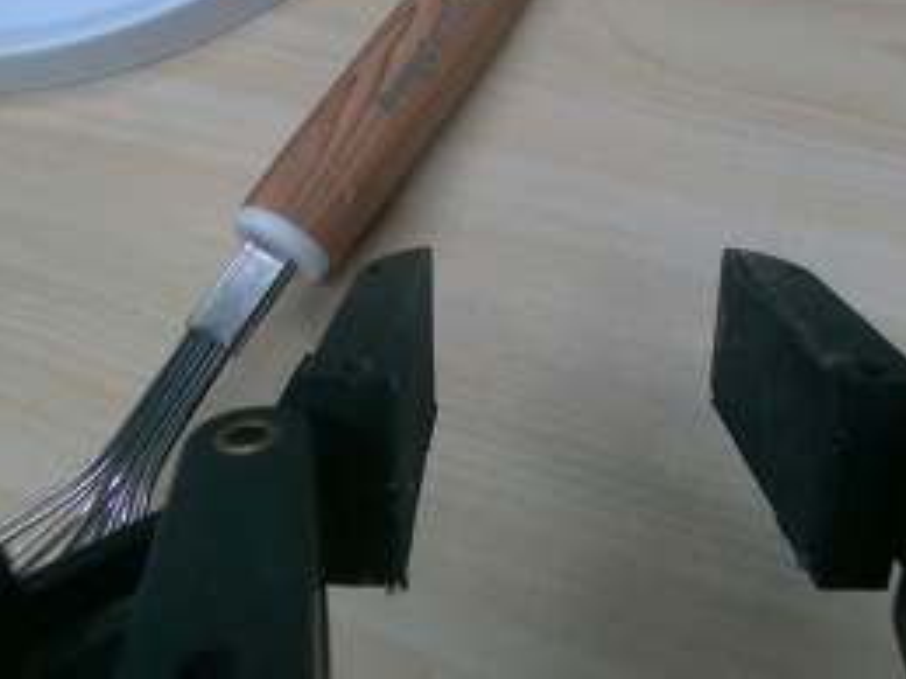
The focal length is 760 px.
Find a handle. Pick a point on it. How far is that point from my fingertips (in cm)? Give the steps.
Where the fingertips would meet: pixel (569, 302), depth ≈ 11.2 cm
Handle: pixel (348, 155), depth ≈ 15.1 cm
Forward = object depth - fingertip depth = 15.1 - 11.2 = 3.9 cm
Right of the fingertips ≈ -4.1 cm
Down from the fingertips ≈ -2.7 cm
Total distance = √(forward² + right² + down²) = √(3.9² + (-4.1)² + (-2.7)²) = 6.3 cm
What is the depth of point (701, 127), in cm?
17.1
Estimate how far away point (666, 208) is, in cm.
16.2
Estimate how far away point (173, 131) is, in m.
0.189
